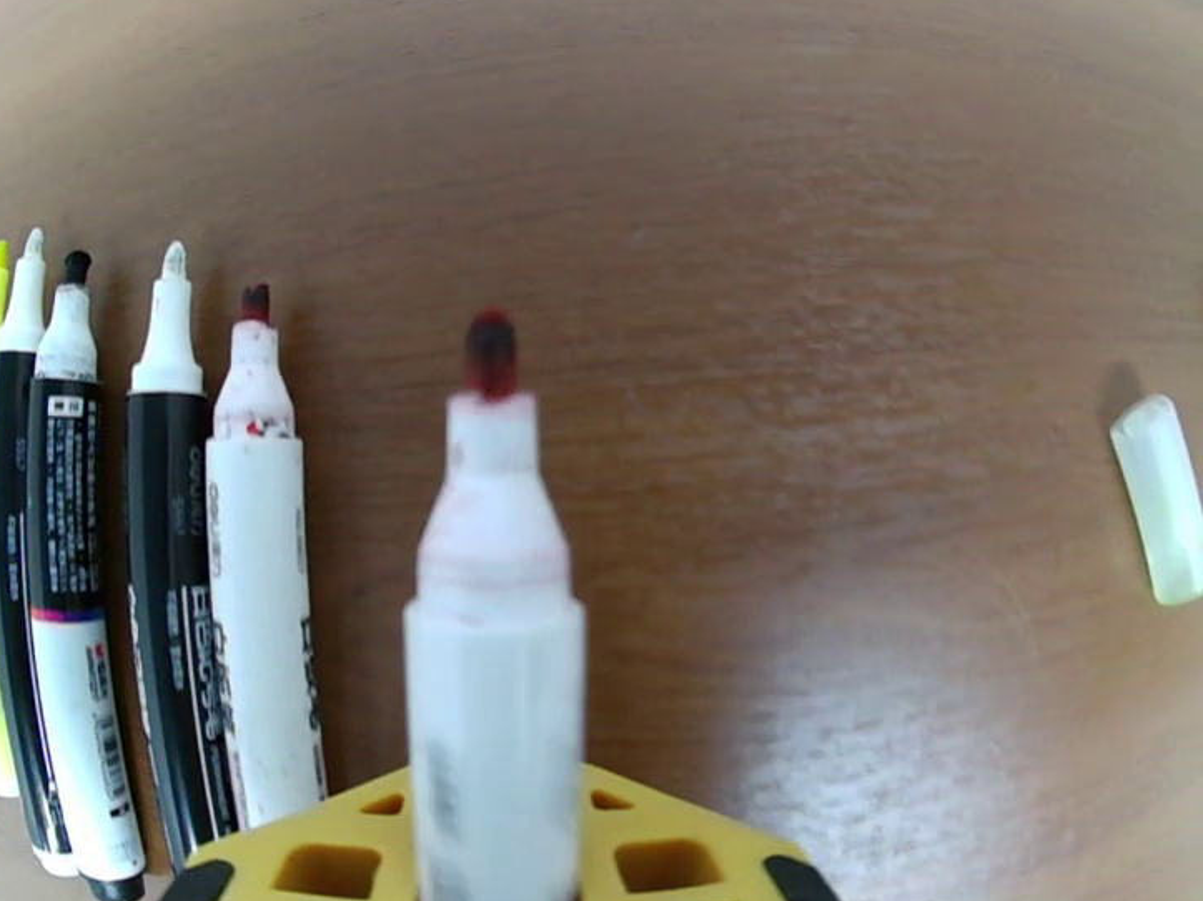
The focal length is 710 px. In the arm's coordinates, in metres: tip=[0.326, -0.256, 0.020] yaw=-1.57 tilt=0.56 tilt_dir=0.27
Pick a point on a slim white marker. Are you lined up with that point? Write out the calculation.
Slim white marker: pixel (253, 456)
Spot straight below the gripper: (533, 749)
Error right in the picture: about -0.039 m
Error up in the picture: about 0.046 m
Picture right, in the arm's axes = (cos(yaw), sin(yaw)) = (cos(-1.57), sin(-1.57)) = (0.001, -1.000)
Picture up, in the arm's axes = (-sin(yaw), cos(yaw)) = (1.000, 0.001)
Move = error right * picture right + error up * picture up = -0.039 * (0.001, -1.000) + 0.046 * (1.000, 0.001) = (0.046, 0.039) m
New position = tip + move = (0.326, -0.256) + (0.046, 0.039) = (0.372, -0.217) m
Distance to move = sqrt(0.046^2 + 0.039^2) = 0.060 m
Lined up (within 0.02 m)? 0.060 >= 0.02, so no
